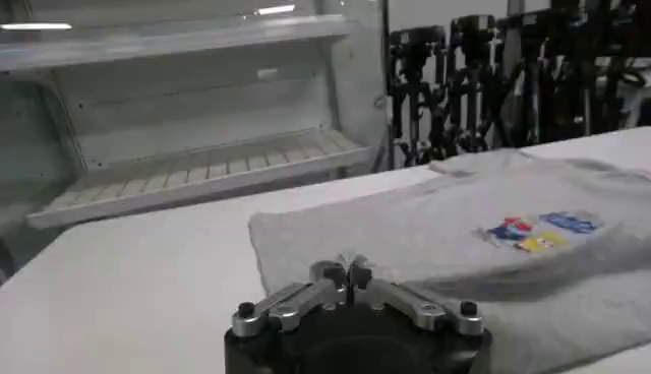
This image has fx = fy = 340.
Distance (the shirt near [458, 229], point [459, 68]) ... 1.045 m
